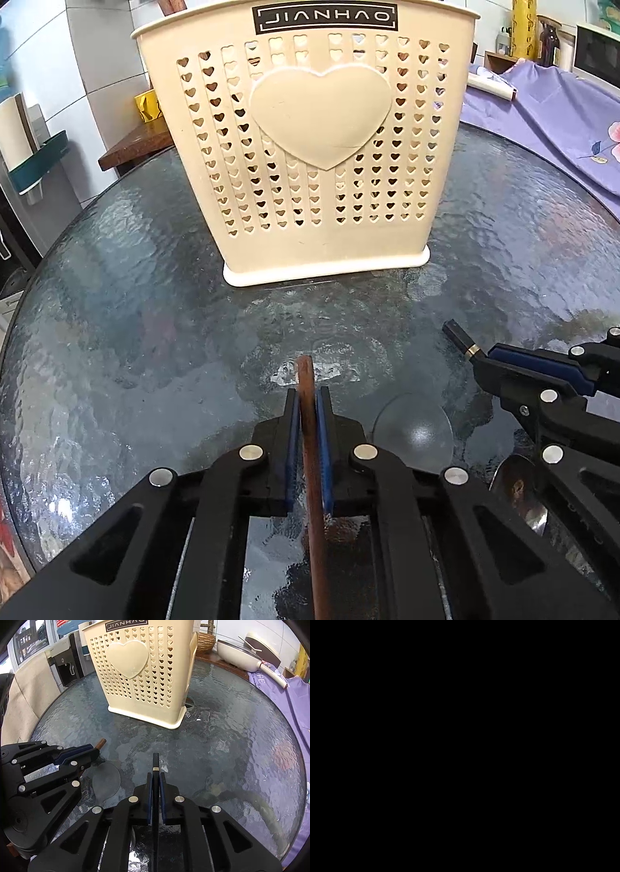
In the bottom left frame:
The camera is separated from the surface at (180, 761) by 144 mm.
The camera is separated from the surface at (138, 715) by 181 mm.
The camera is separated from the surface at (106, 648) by 98 mm.
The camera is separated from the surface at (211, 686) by 262 mm.
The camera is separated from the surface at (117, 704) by 183 mm.
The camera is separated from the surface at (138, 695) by 148 mm.
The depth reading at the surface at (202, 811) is 67 mm.
